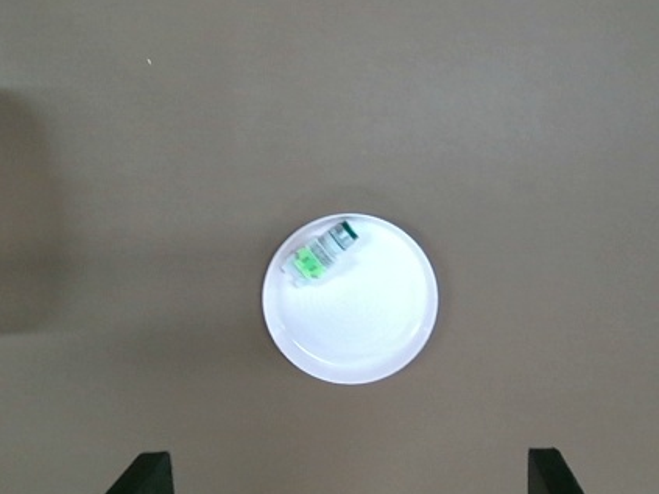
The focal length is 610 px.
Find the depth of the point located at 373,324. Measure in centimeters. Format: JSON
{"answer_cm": 65.9}
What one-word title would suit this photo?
Plate
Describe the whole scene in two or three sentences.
A round white plate sits on a plain brownish-grey surface, with a small, mostly clear object with a bright green patch and a dark end lying on it near the upper left edge. Two dark gripper tips show at the bottom edge of the photo, and a soft shadow falls on the left side.
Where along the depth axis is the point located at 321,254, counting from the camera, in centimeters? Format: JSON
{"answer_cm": 62.4}
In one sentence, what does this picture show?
It shows a small clear object with a bright green patch resting on a round white plate, seen from above on a plain brownish-grey surface.
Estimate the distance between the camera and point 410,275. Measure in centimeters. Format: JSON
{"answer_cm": 64.8}
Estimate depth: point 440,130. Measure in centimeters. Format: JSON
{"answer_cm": 62.7}
